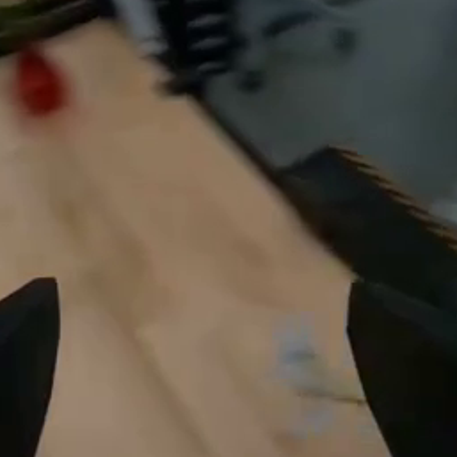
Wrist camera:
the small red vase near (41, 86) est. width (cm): 5.5
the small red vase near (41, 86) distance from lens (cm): 66.7
